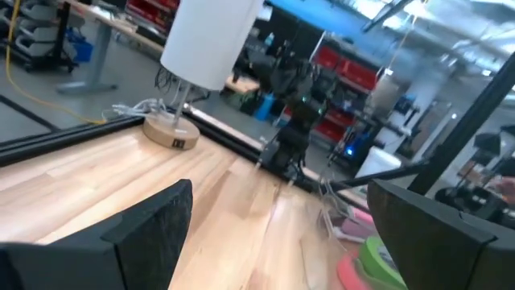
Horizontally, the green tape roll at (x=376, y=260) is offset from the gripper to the right.
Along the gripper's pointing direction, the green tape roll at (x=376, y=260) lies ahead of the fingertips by 26.4 centimetres.
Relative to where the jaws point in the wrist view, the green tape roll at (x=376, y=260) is 28.7 centimetres down.
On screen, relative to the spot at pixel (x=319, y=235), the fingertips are higher.
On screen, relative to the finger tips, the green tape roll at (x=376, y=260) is lower.
